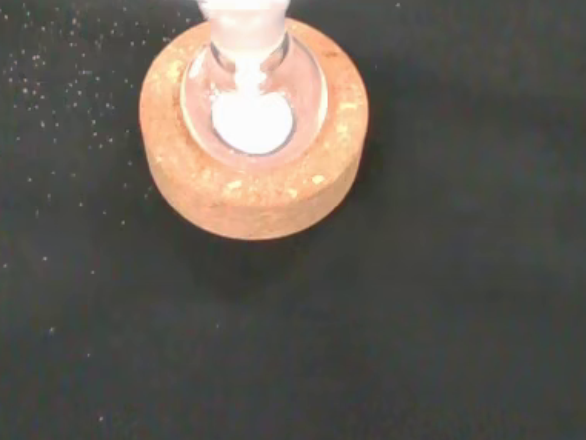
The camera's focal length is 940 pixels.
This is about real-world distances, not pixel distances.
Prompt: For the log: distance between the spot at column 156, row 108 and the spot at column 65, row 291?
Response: 2.7in

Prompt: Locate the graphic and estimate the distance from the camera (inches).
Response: This photo doesn't show any graphic.

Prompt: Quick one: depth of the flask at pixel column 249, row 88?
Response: 12.1in

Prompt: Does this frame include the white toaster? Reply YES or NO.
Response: NO

